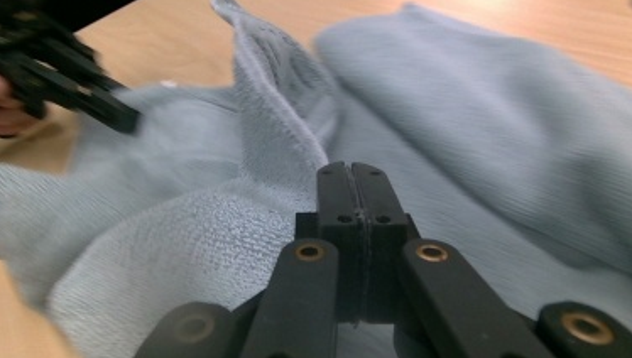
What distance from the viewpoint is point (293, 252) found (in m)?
0.071

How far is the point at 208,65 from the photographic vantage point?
0.361 m

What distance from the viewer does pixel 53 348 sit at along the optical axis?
20.7 cm

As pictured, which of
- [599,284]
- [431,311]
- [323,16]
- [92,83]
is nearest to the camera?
[431,311]

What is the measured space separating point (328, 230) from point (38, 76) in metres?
0.266

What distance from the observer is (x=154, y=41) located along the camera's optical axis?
420 millimetres

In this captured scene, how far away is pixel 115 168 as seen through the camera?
255 millimetres

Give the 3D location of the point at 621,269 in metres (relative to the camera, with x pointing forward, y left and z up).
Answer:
(0.166, -0.138, -0.041)

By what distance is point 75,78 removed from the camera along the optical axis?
0.281 meters

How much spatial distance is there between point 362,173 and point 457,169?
10.2cm

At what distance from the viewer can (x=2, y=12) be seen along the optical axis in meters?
0.254

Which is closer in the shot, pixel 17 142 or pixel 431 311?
pixel 431 311

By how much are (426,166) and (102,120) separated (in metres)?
0.231

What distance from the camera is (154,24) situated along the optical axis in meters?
0.453

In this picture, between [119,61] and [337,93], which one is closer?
[337,93]

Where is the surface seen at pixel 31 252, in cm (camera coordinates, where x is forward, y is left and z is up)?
(21.8, 17.0, -4.4)

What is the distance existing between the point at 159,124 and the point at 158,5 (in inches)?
12.19

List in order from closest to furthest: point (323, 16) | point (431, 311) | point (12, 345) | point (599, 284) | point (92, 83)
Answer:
point (431, 311)
point (599, 284)
point (12, 345)
point (92, 83)
point (323, 16)

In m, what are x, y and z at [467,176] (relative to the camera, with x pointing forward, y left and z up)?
(0.195, -0.080, 0.001)

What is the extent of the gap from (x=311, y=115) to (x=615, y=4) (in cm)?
26.8

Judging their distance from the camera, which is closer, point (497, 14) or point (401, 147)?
point (401, 147)

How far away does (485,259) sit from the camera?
0.180 m

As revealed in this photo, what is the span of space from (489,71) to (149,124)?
0.239 metres
